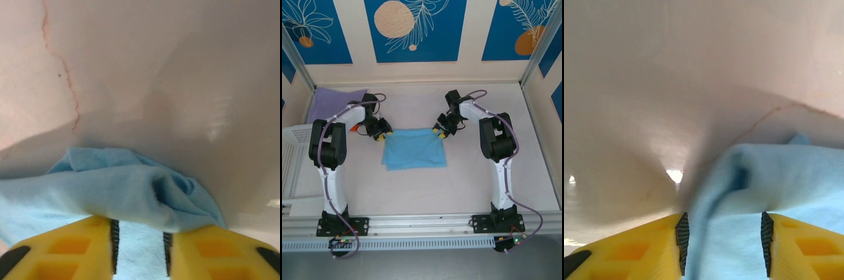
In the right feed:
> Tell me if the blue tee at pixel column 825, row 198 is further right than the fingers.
Yes
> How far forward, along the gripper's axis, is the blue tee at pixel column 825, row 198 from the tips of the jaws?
Approximately 0.9 inches
